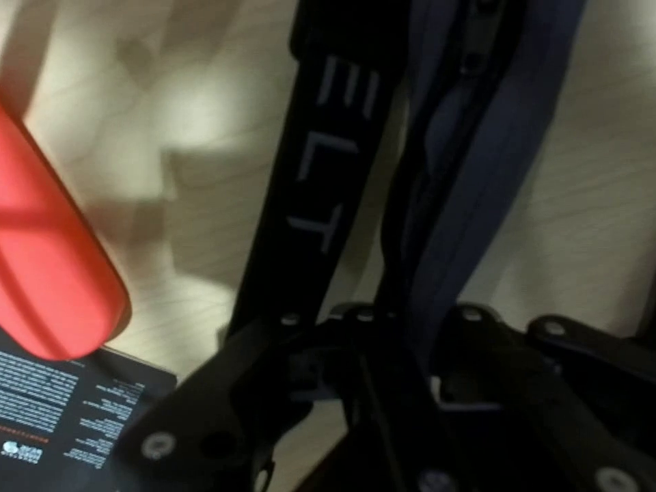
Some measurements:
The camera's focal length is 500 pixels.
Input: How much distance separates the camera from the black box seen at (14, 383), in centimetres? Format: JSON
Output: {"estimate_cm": 17.9}
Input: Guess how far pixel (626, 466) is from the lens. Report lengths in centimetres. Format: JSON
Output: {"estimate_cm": 7.3}
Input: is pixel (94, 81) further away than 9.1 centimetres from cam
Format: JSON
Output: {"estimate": true}
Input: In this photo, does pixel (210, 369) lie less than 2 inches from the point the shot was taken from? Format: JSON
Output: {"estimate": false}
